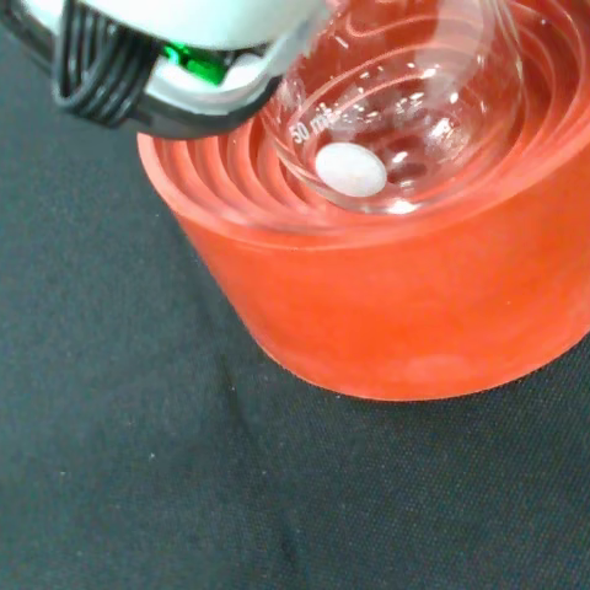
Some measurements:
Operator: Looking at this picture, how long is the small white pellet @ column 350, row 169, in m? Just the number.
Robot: 0.014
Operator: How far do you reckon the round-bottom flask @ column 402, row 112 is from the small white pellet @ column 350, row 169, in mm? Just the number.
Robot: 14
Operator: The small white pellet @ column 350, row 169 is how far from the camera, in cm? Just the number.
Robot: 14.0
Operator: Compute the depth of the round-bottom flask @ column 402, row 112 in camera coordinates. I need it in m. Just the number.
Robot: 0.140
